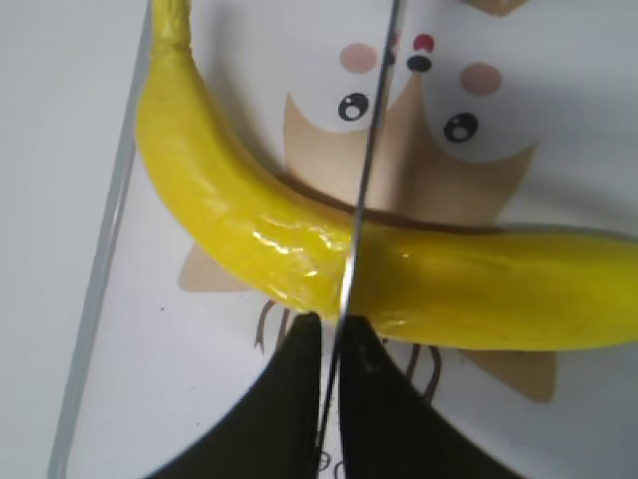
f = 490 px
For this image, is the thin blade at [370, 149] less than 65 mm away from the camera?
Answer:
Nope
farther from camera: the surface at [118, 100] or the banana at [248, 220]?
Answer:
The surface at [118, 100]
I need the depth offset of the surface at [608, 226] relative to the surface at [560, 342], please. I need it in millimeters.
Answer:
24 mm
Now determine: the surface at [550, 59] or the surface at [256, 369], which is farther from the camera?
Answer:
The surface at [256, 369]
